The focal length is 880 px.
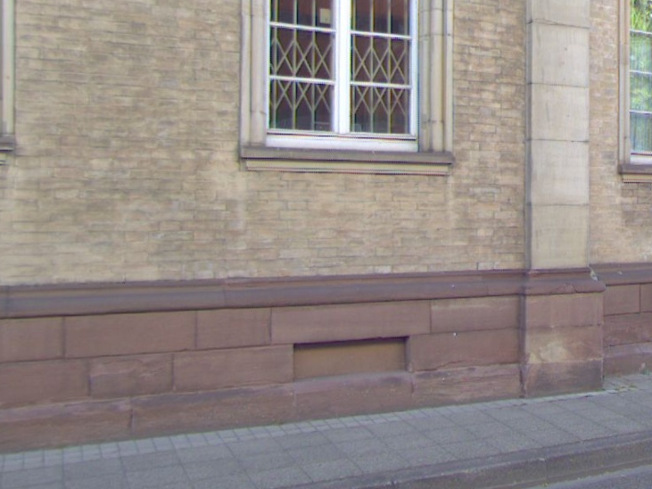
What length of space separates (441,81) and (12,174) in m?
2.88

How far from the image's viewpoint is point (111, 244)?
6.05m

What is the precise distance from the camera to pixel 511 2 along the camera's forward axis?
22.0ft

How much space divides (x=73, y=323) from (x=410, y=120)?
105 inches

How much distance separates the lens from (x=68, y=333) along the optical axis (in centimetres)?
593

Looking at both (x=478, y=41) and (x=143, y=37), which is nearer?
(x=143, y=37)

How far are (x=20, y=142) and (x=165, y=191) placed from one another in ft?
2.85

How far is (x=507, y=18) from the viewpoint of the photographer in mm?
6676

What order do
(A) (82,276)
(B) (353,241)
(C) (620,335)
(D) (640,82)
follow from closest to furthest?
1. (A) (82,276)
2. (B) (353,241)
3. (C) (620,335)
4. (D) (640,82)

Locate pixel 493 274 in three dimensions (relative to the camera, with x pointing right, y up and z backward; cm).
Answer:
(130, -23, -677)

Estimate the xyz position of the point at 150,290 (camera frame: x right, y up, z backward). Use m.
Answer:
(-1.08, -0.27, -6.08)

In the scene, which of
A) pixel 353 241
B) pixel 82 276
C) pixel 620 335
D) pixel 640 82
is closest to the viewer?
pixel 82 276

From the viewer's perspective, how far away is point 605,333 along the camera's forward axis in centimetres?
739

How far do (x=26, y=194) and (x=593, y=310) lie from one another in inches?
160

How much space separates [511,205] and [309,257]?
1642 millimetres

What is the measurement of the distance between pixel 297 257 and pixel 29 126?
1820 millimetres

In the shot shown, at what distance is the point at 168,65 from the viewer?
240 inches

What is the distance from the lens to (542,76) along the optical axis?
668 centimetres

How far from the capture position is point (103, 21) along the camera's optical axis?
19.6ft

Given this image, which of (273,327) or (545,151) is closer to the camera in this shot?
(273,327)

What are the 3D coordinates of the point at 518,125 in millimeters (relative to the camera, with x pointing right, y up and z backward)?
(1505, 900, -6767)

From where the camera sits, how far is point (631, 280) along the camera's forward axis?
749 cm

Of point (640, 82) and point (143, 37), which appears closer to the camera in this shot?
point (143, 37)
